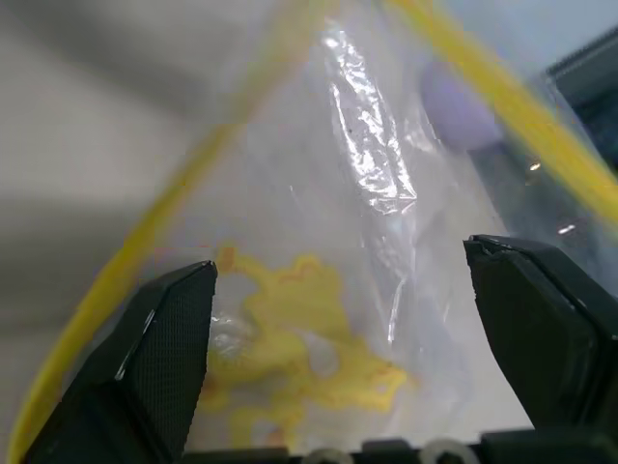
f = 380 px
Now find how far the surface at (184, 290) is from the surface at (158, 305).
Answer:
~1.2 cm.
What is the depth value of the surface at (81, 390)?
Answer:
~6.0 cm.
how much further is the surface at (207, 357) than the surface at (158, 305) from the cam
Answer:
~2.6 cm.
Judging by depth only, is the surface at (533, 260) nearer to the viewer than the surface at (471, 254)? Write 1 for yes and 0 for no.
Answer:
1
